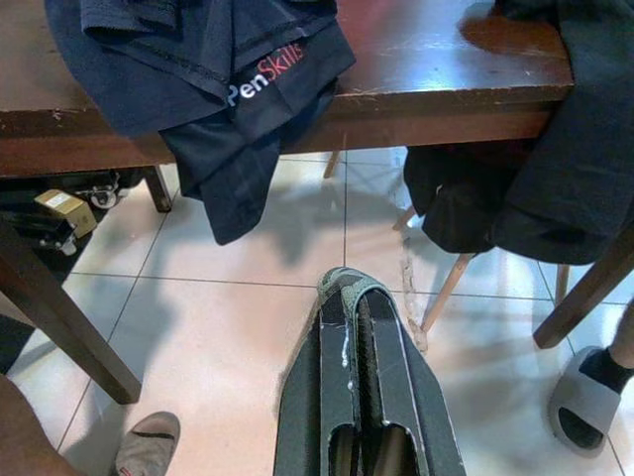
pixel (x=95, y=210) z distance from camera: 113.5 centimeters.
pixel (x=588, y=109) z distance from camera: 39.8 centimeters.
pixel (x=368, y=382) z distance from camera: 7.5 centimeters.
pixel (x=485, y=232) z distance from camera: 69.2 centimeters.
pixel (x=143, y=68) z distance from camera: 30.5 centimeters.
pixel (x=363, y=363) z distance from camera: 8.0 centimeters.
